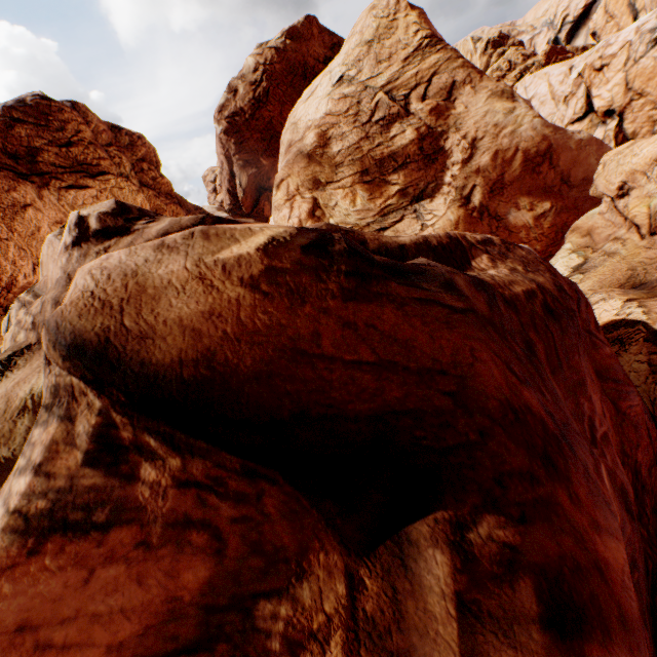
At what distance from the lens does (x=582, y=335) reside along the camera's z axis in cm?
892

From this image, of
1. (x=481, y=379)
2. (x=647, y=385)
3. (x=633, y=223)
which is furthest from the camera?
(x=633, y=223)

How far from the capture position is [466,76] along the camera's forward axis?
26.9 metres

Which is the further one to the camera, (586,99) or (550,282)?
(586,99)

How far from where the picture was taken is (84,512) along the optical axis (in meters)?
3.37

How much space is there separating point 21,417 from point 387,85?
1311 inches

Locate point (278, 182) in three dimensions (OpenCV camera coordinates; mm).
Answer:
(-4665, -13707, 30781)

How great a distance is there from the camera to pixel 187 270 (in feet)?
13.5

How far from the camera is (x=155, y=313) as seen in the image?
12.9ft

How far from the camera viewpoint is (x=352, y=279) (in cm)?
414

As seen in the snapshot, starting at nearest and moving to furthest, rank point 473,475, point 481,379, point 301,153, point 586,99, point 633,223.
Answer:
point 473,475 < point 481,379 < point 633,223 < point 301,153 < point 586,99

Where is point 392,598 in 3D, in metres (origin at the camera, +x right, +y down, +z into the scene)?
(0.66, 2.78, 3.38)

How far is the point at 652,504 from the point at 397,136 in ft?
88.3

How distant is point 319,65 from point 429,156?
1320 inches

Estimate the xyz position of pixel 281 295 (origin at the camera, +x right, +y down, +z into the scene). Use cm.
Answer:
(-57, -40, 398)

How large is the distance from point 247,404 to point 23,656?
2.74m

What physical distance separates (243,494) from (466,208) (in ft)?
89.5

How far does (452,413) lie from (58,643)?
4.56m

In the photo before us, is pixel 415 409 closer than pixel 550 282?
Yes

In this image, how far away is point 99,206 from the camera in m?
7.78

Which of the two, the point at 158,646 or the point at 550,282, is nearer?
the point at 158,646

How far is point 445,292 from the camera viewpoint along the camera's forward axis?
5.59 m

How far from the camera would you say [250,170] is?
46.8 meters
